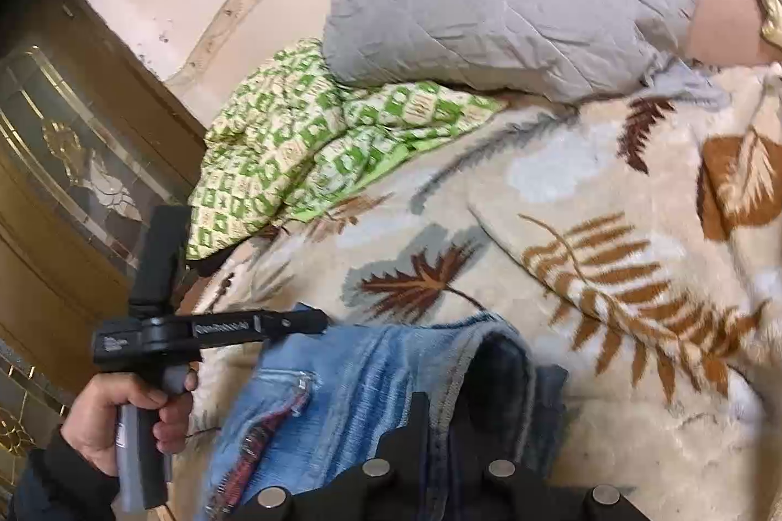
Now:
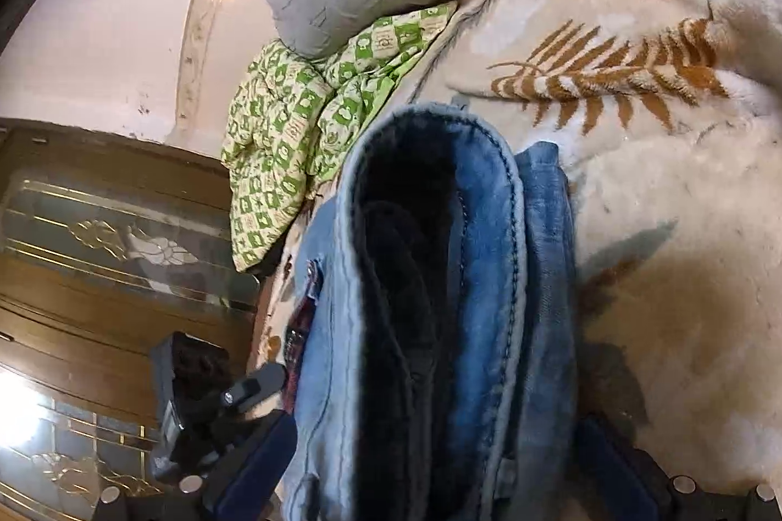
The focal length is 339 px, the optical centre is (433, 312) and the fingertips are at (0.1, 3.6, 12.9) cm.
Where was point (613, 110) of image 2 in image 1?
[629, 356]
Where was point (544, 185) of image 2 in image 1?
[548, 423]
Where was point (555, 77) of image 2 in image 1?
[592, 292]
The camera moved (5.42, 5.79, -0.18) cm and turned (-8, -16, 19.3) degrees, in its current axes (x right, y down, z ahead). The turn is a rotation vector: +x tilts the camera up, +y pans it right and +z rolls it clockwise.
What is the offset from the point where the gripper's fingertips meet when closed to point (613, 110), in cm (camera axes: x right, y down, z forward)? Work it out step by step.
Same point in image 1: (629, 356)
Lens distortion: noticeable, but triangulation still works here
Corrected for the turn = (629, 356) rotated by (8, 16, -19.3) degrees = (781, 211)
Disparity in x = 781 - 613 = 168 px
Pixels from centre = 781 - 433 = 348 px
Depth = (focal length * move right - pixels from centre * move ahead) / disparity = (339 * 5.42 - 348 * (-0.18)) / 168 = (1837.38 - (-62.64)) / 168 = 1900.02 / 168 = 11.3 cm
Right of the camera ≈ 7.9 cm
Down from the camera ≈ -8.8 cm
From the fingertips = (right, down, depth) - fingertips = (7.9, -8.8, 11.3) - (0.1, 3.6, 12.9) = (7.8, -12.4, -1.6) cm
Is that point where the fingertips would close? no
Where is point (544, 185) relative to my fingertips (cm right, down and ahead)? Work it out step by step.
Same point in image 1: (548, 423)
Lens distortion: small
Corrected for the turn = (548, 423) rotated by (8, 16, -19.3) degrees = (689, 320)
Disparity in x = 689 - 544 = 145 px
Pixels from centre = 689 - 433 = 256 px
Depth = (focal length * move right - pixels from centre * move ahead) / disparity = (339 * 5.42 - 256 * (-0.18)) / 145 = (1837.38 - (-46.08)) / 145 = 1883.46 / 145 = 13.0 cm
Right of the camera ≈ 4.7 cm
Down from the camera ≈ -5.3 cm
From the fingertips = (right, down, depth) - fingertips = (4.7, -5.3, 13.0) - (0.1, 3.6, 12.9) = (4.6, -8.9, 0.1) cm
Is that point where the fingertips would close? no
